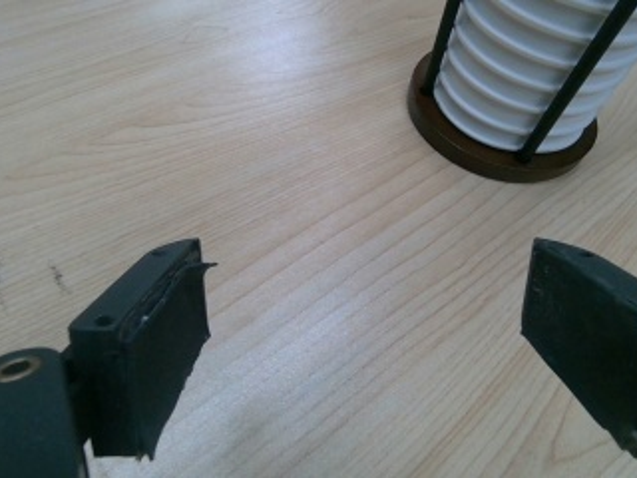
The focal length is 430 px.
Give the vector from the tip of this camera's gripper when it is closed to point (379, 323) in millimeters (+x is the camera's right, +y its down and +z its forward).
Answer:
(15, 27, 65)

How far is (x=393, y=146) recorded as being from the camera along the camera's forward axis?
0.765 feet

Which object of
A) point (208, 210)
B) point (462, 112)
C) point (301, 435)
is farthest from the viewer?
point (462, 112)

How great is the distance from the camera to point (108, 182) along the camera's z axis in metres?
0.20

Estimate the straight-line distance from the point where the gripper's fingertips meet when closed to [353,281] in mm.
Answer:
75

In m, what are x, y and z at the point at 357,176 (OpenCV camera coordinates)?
(0.020, -0.032, 0.219)

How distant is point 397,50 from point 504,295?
17.4 cm

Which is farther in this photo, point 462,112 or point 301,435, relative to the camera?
point 462,112

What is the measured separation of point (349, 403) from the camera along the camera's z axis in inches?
6.33

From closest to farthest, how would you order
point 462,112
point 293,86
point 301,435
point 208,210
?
point 301,435
point 208,210
point 462,112
point 293,86

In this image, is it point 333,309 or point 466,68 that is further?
point 466,68

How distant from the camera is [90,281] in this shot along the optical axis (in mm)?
176

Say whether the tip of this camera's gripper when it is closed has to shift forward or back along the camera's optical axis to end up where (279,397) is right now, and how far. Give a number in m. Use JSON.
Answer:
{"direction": "forward", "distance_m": 0.046}

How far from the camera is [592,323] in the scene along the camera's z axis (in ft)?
0.25

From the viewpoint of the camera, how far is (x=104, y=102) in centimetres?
23.0

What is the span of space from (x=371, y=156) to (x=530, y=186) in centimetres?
8.6

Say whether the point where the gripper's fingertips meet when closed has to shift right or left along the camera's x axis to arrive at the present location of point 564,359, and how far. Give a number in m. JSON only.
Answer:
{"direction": "right", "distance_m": 0.039}

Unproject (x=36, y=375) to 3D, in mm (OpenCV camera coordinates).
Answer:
(-40, 19, 61)

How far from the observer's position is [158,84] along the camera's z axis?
0.24 meters

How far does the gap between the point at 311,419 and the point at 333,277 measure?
5.8 centimetres

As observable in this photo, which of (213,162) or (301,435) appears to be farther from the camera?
(213,162)

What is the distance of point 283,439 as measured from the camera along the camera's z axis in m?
0.15

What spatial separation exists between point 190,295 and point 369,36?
0.25 metres

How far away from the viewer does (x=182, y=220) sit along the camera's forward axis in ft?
0.64

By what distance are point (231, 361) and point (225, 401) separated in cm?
1.5

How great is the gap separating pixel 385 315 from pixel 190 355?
10.8 centimetres

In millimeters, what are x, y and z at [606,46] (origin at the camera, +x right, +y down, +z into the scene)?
(110, -74, 164)
